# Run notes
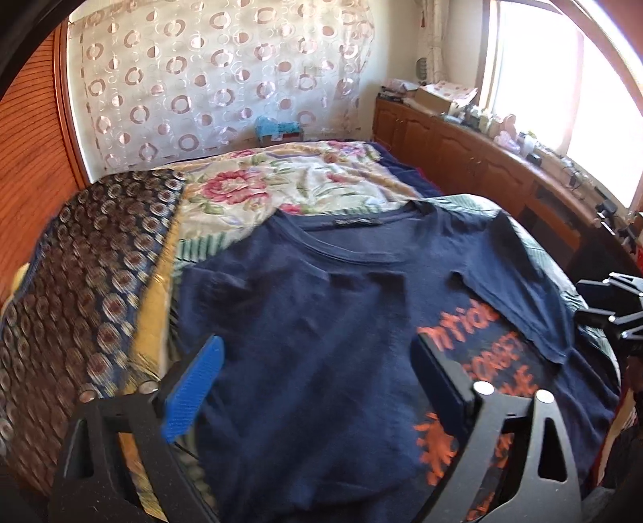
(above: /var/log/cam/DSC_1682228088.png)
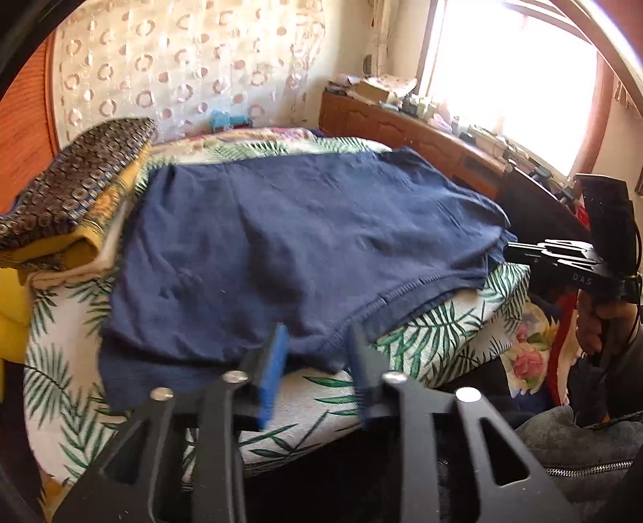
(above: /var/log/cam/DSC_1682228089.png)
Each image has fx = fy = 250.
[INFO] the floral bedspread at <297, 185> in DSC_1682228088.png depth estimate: 86.6 centimeters
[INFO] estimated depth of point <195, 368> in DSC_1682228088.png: 7.9 centimeters
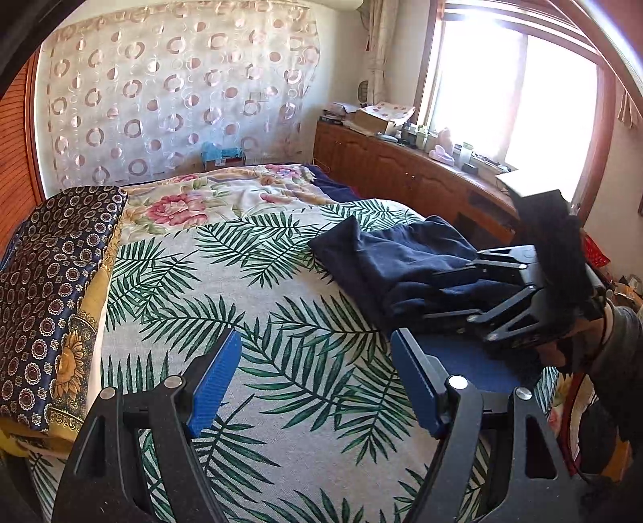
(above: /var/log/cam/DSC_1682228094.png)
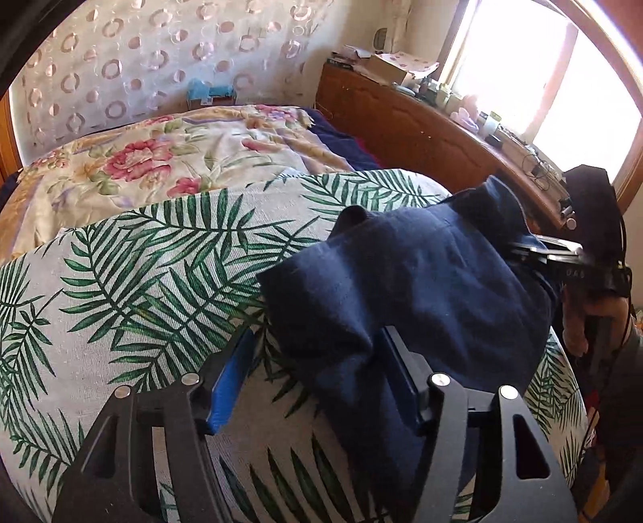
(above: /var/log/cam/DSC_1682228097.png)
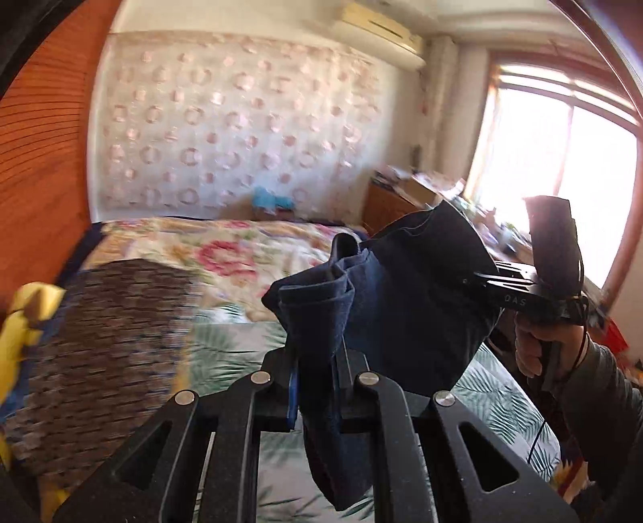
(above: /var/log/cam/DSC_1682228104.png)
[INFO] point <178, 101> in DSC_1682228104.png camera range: 122.1 centimeters
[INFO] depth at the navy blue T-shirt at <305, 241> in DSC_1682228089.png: 23.2 centimeters
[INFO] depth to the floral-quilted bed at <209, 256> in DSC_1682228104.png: 92.8 centimeters
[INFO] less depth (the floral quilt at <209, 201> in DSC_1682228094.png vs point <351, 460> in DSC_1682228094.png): Point <351, 460> in DSC_1682228094.png
